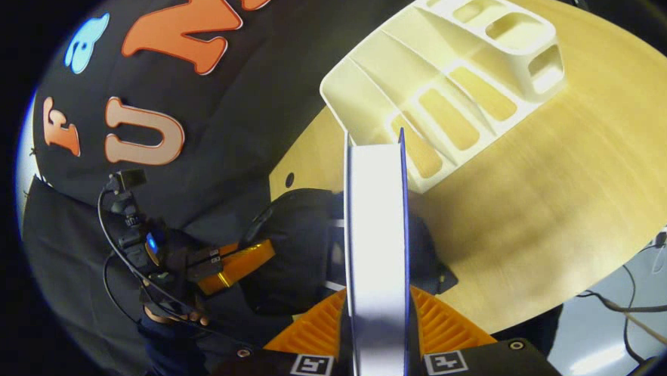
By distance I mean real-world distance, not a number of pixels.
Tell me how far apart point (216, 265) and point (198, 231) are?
92.2cm

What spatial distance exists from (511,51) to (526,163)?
176 mm

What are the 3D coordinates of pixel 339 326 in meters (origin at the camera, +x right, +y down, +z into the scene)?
(0.000, 0.073, 0.096)

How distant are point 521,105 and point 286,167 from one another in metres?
0.741

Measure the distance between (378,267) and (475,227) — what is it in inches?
10.14

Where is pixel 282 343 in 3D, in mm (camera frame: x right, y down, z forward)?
(-24, 72, 81)

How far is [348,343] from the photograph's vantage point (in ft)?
0.267

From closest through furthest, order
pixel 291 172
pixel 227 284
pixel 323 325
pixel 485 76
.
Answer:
pixel 323 325, pixel 227 284, pixel 485 76, pixel 291 172

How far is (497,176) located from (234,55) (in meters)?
0.621

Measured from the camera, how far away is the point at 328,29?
48.1 cm

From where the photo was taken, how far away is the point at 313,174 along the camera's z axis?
692 mm

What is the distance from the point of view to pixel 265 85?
1.953 feet

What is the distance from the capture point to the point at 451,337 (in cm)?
7.3

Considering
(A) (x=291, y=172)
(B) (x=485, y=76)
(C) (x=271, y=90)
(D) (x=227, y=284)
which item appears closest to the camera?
(D) (x=227, y=284)

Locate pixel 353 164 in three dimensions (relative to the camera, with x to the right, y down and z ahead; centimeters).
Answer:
(1.0, -1.4, 12.3)

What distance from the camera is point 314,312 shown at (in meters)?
0.110

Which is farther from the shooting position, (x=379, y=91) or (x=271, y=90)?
(x=271, y=90)

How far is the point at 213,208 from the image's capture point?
103.6 centimetres

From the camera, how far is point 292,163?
819 millimetres

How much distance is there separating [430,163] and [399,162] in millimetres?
298

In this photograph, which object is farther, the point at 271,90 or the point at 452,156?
the point at 271,90

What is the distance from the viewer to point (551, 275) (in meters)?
0.190
